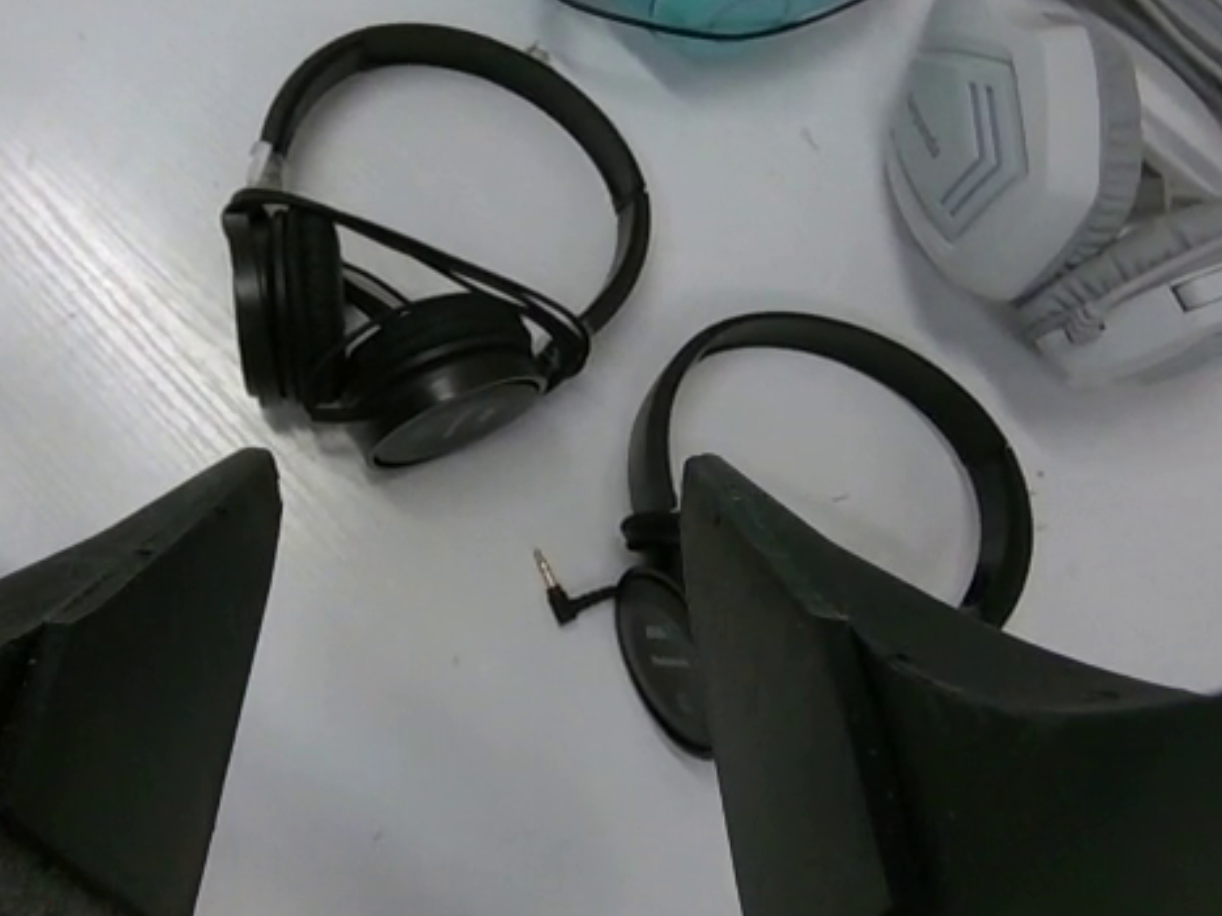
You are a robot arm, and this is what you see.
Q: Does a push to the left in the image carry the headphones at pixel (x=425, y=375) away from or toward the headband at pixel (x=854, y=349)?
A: away from
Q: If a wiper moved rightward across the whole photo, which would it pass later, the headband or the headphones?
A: the headband
